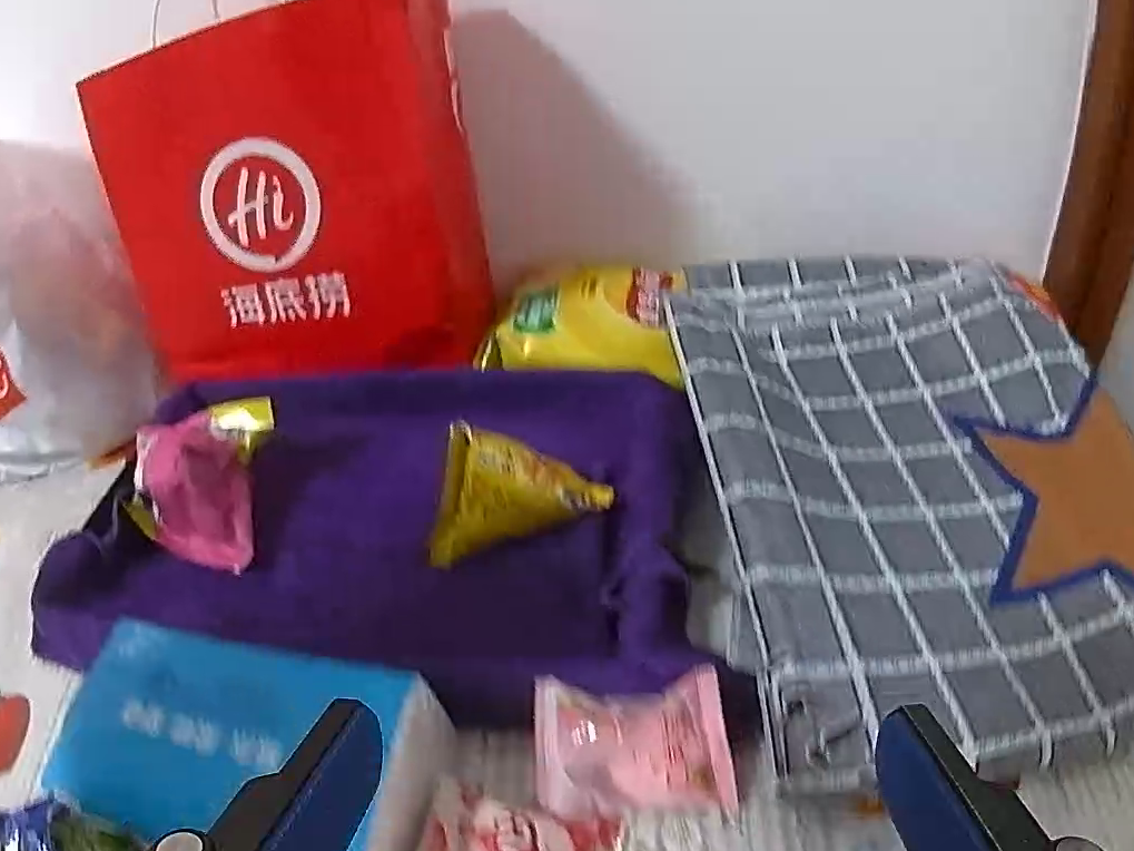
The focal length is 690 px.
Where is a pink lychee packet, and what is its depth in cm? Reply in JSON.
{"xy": [643, 752], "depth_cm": 23.7}
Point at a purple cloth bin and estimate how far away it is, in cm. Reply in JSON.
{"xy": [581, 602], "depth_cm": 30.1}
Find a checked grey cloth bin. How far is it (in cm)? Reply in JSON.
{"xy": [853, 390], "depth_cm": 37.2}
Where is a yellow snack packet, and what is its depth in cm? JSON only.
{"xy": [501, 491], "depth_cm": 31.2}
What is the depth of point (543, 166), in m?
0.420
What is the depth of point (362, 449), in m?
0.389
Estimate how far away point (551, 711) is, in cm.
23.9
